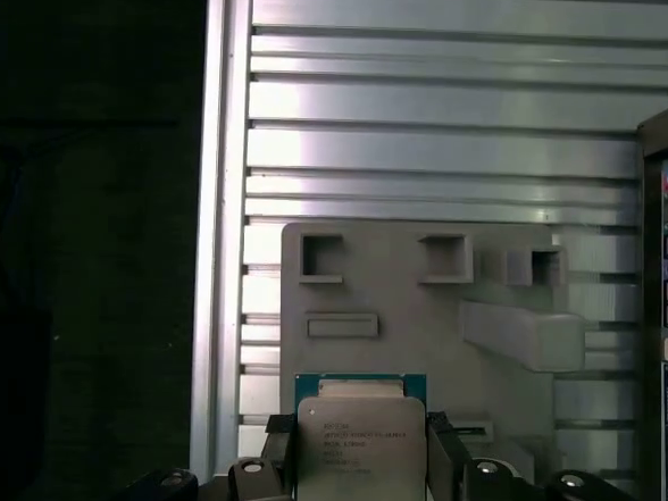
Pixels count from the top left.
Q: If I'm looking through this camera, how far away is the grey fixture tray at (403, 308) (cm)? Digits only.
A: 35.8
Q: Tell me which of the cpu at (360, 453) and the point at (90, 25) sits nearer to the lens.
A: cpu at (360, 453)
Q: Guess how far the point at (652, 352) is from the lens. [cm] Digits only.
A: 34.8
